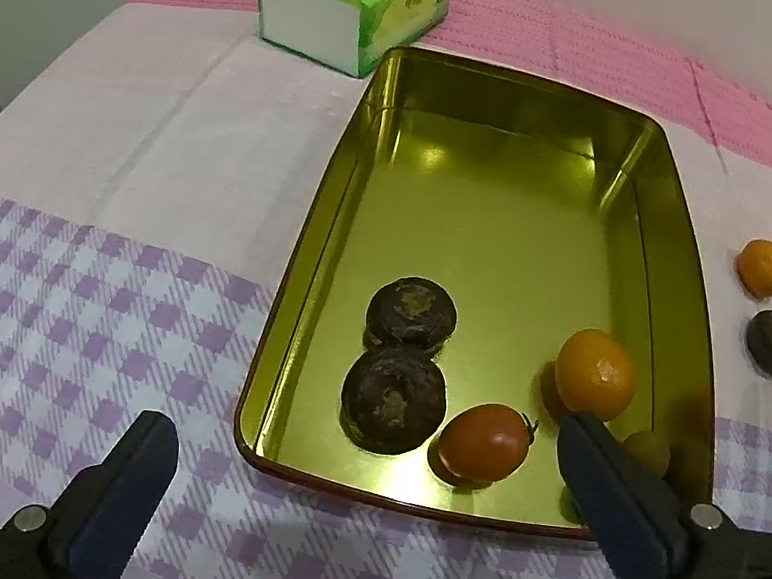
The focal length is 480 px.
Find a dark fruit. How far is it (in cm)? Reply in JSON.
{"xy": [394, 388], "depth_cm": 17.5}
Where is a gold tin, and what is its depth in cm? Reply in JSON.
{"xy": [537, 198], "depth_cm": 26.5}
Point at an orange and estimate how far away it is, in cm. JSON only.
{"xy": [595, 374], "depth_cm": 17.9}
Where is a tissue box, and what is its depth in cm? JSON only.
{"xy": [342, 4], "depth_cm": 27.4}
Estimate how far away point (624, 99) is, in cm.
33.7
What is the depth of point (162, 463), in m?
0.094
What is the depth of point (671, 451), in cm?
17.1
